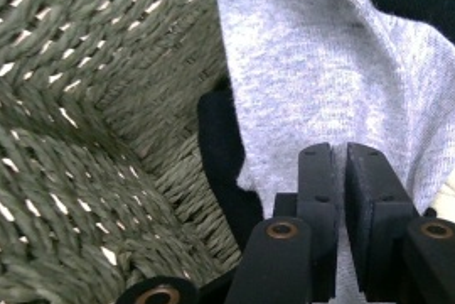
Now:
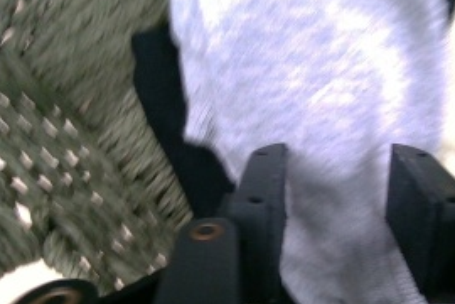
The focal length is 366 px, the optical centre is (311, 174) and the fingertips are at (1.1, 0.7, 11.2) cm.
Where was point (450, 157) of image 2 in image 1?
out of view
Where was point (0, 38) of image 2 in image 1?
[83, 95]
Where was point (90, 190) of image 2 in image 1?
[153, 232]
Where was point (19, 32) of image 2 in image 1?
[96, 90]
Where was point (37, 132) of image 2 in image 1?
[110, 179]
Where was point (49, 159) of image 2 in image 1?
[121, 204]
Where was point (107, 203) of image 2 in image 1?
[167, 244]
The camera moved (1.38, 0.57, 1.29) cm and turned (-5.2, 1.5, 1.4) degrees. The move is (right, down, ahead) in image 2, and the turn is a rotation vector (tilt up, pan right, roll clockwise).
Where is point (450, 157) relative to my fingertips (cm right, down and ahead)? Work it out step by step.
Match in image 1: out of view, so can't triangulate
Depth by eye: about 12.6 cm
Right of the camera = (x - centre x) * depth / focal length = (450 - 311) * 12.6 / 366 = 4.8 cm
Down from the camera = (y - centre y) * depth / focal length = (157 - 174) * 12.6 / 366 = -0.6 cm
From the fingertips = (right, down, depth) - fingertips = (4.8, -0.6, 12.6) - (1.1, 0.7, 11.2) = (3.7, -1.3, 1.4) cm
Between the fingers? no
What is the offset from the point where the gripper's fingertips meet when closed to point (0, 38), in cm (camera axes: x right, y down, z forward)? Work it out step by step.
Match in image 1: (83, 95)
Lens distortion: small
With the camera's turn undone = (83, 95) rotated by (5.2, -1.5, -1.4) degrees = (61, 64)
Disparity in x = 61 - 0 = 61 px
Pixels from centre = 61 - 311 = -250 px
Depth = (focal length * move right - pixels from centre * move ahead) / disparity = (366 * 1.38 - (-250) * 1.29) / 61 = (505.08 - (-322.5)) / 61 = 827.58 / 61 = 13.6 cm
Right of the camera: about -11.7 cm
Down from the camera: about -5.1 cm
From the fingertips = (right, down, depth) - fingertips = (-11.7, -5.1, 13.6) - (1.1, 0.7, 11.2) = (-12.8, -5.8, 2.4) cm
Between the fingers? no
